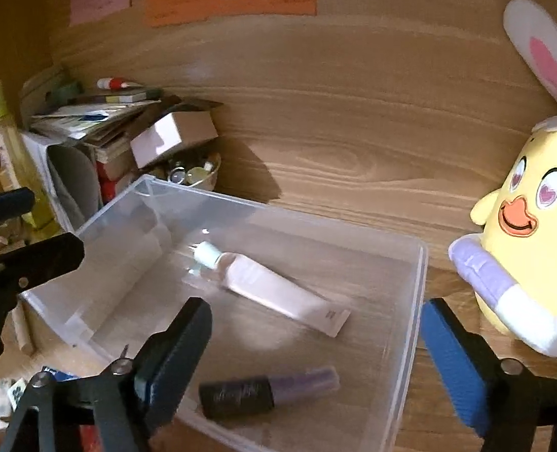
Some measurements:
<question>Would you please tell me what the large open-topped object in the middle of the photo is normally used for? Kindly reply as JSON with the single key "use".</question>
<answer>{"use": "storing or holding items"}</answer>
<question>Tell which is farther away: the surface at (461, 384) or the surface at (334, 131).</question>
<answer>The surface at (334, 131).</answer>
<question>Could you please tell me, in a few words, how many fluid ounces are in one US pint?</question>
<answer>16 US fluid ounces</answer>
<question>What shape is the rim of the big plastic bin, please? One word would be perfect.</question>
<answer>Rectangular</answer>
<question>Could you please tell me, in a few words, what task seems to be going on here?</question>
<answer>Handling small items in a bin</answer>
<question>The white-capped pink tube at (269, 286) to the black cap at (267, 391), how far?</question>
<answer>Approximately 9.9cm.</answer>
<question>distance camera the white-capped pink tube at (269, 286)</question>
<answer>The camera is 25.7cm from the white-capped pink tube at (269, 286).</answer>
